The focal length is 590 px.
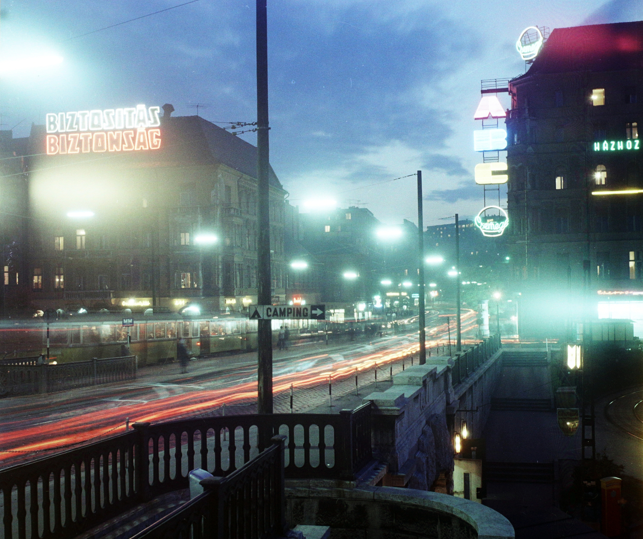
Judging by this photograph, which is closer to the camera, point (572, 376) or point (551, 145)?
point (572, 376)

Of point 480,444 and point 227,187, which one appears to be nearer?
point 480,444

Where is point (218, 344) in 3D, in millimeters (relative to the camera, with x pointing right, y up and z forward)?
(-7283, -5324, 41469)

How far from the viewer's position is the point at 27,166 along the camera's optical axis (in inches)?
2559

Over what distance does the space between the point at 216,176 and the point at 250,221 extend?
738cm

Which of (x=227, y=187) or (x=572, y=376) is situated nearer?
(x=572, y=376)

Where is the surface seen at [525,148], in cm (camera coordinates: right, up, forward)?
(1914, 1139, 5519)

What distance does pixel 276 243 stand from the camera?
72125 millimetres

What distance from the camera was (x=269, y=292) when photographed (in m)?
9.72

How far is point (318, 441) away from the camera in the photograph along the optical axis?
476 inches

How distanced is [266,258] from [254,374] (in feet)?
64.6

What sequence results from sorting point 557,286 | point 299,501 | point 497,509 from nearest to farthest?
point 299,501 → point 497,509 → point 557,286

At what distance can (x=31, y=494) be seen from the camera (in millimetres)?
5730

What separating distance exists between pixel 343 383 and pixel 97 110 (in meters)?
38.4

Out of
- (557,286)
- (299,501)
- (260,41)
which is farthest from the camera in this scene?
(557,286)

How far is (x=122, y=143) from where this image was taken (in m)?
52.3

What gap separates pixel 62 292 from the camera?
6366 centimetres

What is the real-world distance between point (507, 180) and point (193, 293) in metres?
33.1

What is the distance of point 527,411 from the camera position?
39.0m

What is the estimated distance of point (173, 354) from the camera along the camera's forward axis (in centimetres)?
3775

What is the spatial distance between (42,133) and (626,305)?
62.4 metres

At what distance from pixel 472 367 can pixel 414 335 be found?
30513mm

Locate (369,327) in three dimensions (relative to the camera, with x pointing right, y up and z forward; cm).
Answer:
(495, -602, 6047)
